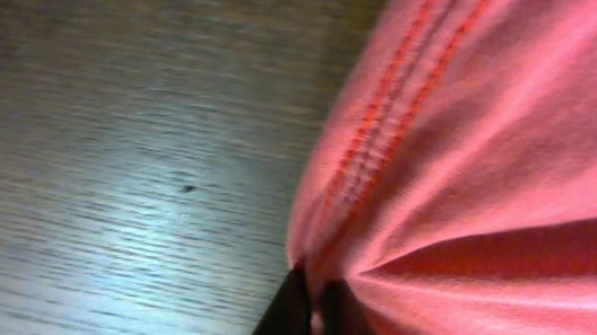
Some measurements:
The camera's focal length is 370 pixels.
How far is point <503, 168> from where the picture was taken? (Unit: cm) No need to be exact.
7 centimeters
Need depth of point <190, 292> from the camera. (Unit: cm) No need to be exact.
11 centimeters
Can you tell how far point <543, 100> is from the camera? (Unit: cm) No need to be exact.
6 centimeters
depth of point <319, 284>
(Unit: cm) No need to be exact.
9 centimeters
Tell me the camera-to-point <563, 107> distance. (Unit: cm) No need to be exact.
6 centimeters
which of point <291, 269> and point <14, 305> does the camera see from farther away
Point <14, 305>
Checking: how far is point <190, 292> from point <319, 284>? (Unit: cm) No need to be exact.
5 centimeters
